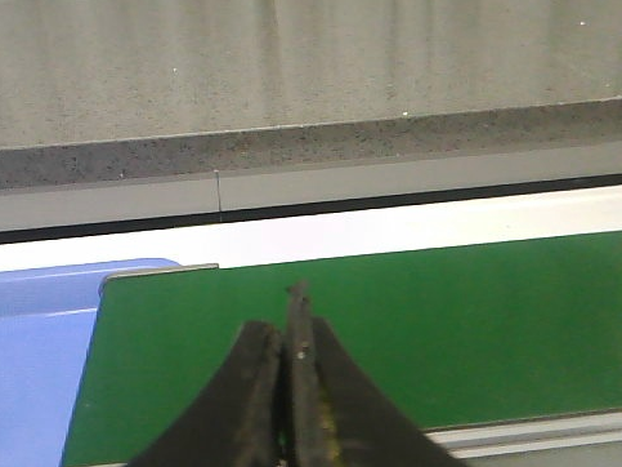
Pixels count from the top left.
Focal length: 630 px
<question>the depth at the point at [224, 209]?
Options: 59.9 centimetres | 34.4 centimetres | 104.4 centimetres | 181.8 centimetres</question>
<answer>59.9 centimetres</answer>
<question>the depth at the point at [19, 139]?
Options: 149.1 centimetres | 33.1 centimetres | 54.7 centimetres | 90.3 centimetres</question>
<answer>54.7 centimetres</answer>
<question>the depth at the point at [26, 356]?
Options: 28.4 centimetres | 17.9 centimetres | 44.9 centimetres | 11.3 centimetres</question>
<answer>44.9 centimetres</answer>
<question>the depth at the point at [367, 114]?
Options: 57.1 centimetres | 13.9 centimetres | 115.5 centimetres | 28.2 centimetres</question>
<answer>57.1 centimetres</answer>
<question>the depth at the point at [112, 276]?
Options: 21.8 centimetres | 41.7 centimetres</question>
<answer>41.7 centimetres</answer>
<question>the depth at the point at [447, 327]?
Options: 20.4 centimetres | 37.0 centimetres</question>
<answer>37.0 centimetres</answer>
